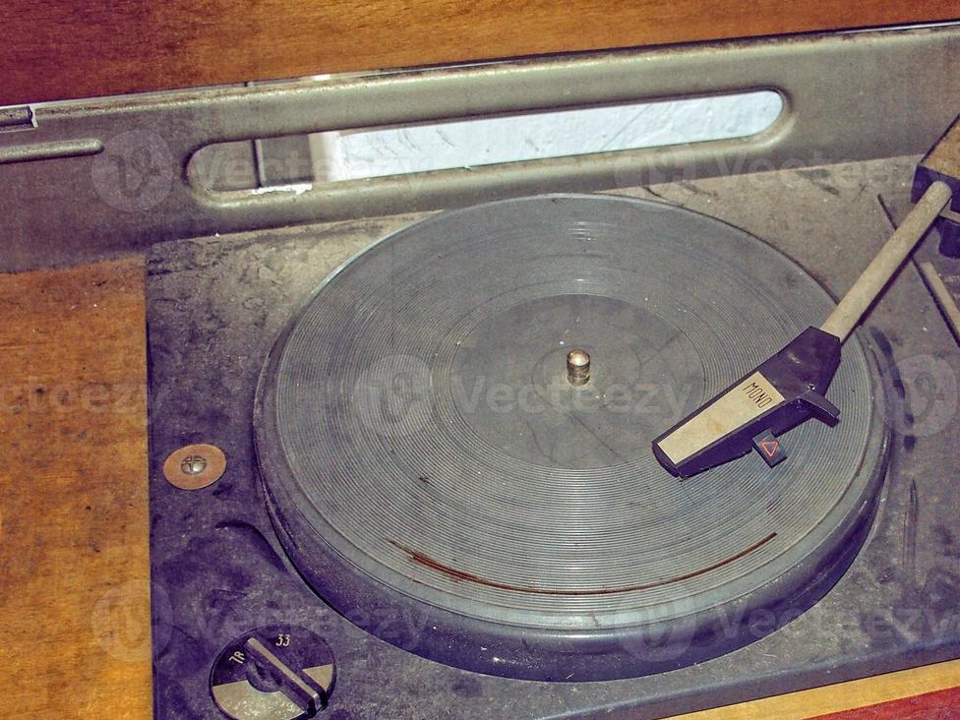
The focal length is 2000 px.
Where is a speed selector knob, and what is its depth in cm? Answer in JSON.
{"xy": [273, 677], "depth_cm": 62.1}
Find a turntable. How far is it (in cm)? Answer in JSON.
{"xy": [547, 505], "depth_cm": 64.9}
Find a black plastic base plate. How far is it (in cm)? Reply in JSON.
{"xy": [416, 707], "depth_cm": 62.6}
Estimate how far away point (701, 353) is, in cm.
70.8
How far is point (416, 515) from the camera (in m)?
0.65
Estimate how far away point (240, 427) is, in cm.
69.4
